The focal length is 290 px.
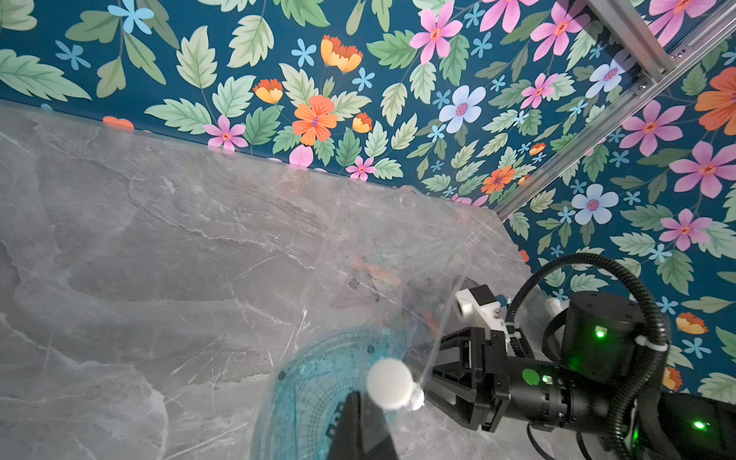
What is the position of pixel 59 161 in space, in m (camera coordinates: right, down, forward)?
(-0.336, -0.070, 0.317)

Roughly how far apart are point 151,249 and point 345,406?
1.056 ft

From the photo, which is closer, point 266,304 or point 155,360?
point 155,360

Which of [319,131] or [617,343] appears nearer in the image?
[617,343]

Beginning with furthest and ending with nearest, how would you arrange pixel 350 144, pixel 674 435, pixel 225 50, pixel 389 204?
pixel 389 204
pixel 350 144
pixel 225 50
pixel 674 435

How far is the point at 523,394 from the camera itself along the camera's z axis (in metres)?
0.261

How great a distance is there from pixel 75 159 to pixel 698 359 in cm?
98.9

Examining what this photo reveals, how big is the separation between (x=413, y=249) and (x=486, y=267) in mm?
196

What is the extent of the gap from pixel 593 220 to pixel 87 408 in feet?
2.853

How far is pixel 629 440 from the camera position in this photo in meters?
0.219

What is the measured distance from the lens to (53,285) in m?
0.252

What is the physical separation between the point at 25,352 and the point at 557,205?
2.985 feet

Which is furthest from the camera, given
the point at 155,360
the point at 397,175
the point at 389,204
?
the point at 397,175

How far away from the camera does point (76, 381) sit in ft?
0.736

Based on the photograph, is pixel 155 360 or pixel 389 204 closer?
pixel 155 360

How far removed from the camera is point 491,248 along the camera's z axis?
673 millimetres

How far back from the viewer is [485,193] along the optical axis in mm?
769

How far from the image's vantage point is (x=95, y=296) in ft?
0.861

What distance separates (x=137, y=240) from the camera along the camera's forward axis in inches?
12.15

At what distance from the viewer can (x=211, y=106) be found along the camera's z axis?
1.369 ft

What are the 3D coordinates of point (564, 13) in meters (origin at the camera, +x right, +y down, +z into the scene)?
(0.293, -0.302, 0.445)

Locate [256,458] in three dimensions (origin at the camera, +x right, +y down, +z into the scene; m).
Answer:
(-0.099, 0.190, 0.251)

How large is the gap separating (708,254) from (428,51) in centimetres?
59.6
